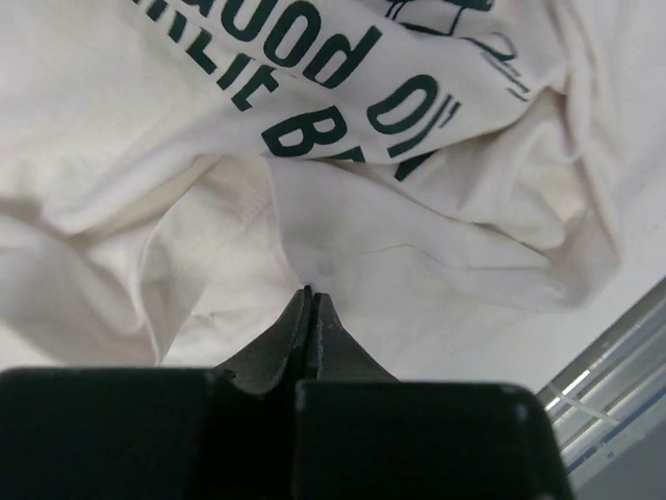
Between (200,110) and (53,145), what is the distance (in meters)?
0.057

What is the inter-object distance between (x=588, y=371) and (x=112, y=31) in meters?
0.304

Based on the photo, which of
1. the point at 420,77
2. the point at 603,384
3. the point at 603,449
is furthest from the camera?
the point at 603,449

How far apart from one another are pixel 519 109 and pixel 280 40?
0.275 feet

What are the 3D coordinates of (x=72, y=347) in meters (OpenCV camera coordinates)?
(-0.099, 0.036, 0.155)

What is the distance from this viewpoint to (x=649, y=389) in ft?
0.877

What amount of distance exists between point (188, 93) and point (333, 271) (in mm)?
94

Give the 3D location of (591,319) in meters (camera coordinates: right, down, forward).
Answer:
(0.152, 0.039, 0.236)

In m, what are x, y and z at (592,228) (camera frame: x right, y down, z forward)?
(0.125, -0.012, 0.194)

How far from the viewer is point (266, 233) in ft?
0.576

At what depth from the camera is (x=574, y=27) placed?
13.4 cm

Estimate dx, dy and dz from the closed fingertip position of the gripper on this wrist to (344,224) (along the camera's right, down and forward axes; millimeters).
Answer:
(12, -30, 23)

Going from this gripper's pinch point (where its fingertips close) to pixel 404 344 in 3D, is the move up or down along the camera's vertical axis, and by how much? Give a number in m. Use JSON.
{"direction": "down", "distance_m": 0.032}

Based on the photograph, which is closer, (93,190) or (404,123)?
(404,123)

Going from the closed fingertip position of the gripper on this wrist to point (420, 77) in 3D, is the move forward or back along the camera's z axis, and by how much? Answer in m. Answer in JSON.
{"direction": "back", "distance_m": 0.026}

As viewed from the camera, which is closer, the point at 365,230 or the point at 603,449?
the point at 365,230

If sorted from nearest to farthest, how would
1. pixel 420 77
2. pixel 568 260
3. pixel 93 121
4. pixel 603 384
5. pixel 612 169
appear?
pixel 420 77
pixel 93 121
pixel 612 169
pixel 568 260
pixel 603 384

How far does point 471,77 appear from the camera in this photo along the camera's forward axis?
127 mm

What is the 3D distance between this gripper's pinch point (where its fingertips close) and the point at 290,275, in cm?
3.9

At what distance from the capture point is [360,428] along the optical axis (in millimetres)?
31

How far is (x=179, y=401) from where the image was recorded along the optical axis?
1.28 inches

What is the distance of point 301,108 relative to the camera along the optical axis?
0.467ft

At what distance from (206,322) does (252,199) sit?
6.8cm

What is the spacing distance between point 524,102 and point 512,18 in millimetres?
31

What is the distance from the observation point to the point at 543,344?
23.9 centimetres

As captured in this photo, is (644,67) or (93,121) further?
(644,67)

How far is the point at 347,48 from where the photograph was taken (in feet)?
0.391
